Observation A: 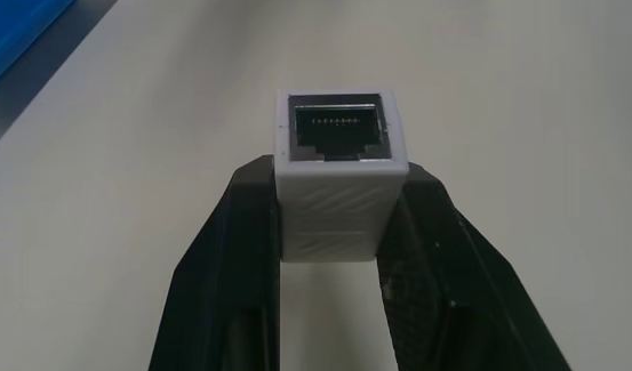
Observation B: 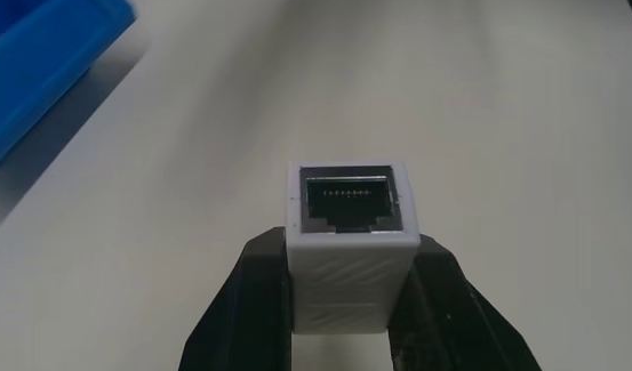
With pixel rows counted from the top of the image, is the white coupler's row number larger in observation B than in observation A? yes
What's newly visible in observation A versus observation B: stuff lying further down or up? down
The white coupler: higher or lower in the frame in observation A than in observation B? higher
